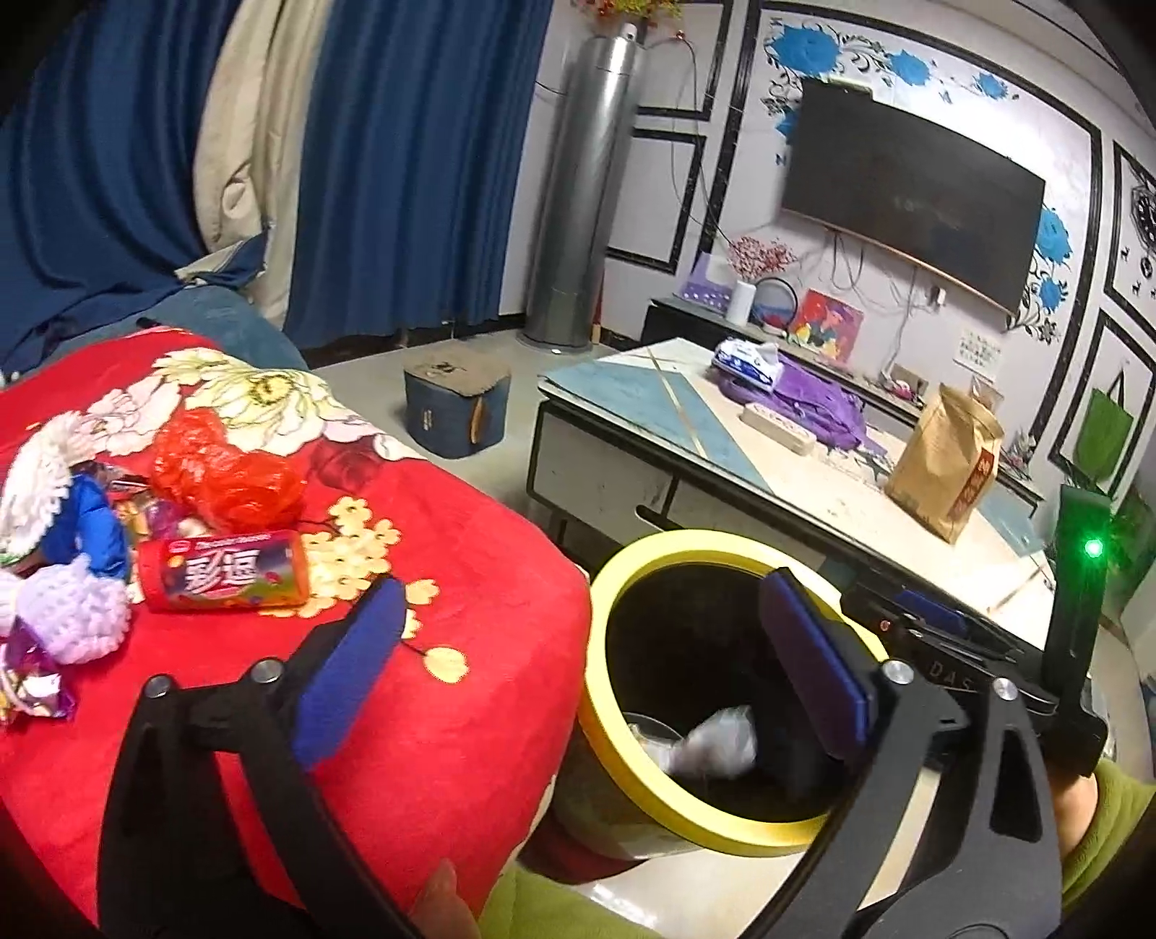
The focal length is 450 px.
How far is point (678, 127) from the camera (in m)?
1.82
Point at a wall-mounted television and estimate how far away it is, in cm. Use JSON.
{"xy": [881, 174], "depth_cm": 130.8}
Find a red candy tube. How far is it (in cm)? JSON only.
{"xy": [218, 572], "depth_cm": 14.2}
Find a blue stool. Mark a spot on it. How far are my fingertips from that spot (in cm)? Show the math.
Where the fingertips would meet: pixel (577, 576), depth: about 13.1 cm
Blue stool: pixel (459, 389), depth: about 120.5 cm
Forward = object depth - fingertip depth = 120.5 - 13.1 = 107.4 cm
Right of the fingertips: about -33.1 cm
Down from the fingertips: about -23.2 cm
Distance = sqrt(forward^2 + right^2 + down^2) = sqrt(107.4^2 + (-33.1)^2 + (-23.2)^2) = 114.8 cm
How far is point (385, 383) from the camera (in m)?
1.66
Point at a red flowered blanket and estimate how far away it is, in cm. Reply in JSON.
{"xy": [447, 760], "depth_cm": 13.2}
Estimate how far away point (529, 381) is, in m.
1.94
